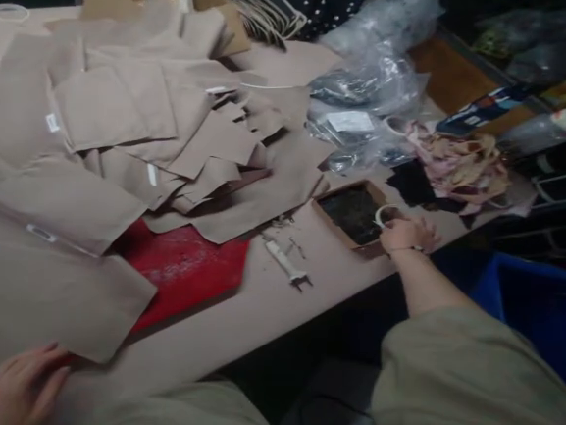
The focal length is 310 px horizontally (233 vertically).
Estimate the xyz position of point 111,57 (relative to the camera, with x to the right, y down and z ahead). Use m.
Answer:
(-0.354, -0.432, 0.558)

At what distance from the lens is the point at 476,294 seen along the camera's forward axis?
1.073m

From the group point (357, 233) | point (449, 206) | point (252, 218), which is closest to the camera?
point (252, 218)

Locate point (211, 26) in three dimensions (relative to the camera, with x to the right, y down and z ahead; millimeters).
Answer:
(-151, -539, 614)

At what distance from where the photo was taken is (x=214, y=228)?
0.585 m

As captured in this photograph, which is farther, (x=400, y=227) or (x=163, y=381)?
(x=400, y=227)

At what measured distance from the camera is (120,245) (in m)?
0.524

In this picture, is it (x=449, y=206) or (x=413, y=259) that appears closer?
(x=413, y=259)

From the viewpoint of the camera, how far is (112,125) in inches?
20.23

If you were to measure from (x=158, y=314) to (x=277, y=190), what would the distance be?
1.295 ft

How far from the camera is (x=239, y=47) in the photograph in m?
0.732

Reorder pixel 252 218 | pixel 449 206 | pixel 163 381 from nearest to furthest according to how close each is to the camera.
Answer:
pixel 163 381 < pixel 252 218 < pixel 449 206

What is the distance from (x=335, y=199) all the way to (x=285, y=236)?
0.168 meters

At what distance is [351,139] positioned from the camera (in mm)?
803

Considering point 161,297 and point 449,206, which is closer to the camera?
point 161,297

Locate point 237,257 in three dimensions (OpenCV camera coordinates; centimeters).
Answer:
(-8.7, 11.1, 59.2)

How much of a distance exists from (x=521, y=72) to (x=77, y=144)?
6.188 feet

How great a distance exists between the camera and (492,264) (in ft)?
3.460

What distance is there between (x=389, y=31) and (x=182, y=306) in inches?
43.23

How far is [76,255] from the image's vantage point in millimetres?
470

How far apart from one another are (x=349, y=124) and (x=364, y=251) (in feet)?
1.385

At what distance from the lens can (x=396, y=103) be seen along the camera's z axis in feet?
2.732

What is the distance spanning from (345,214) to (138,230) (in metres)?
0.440
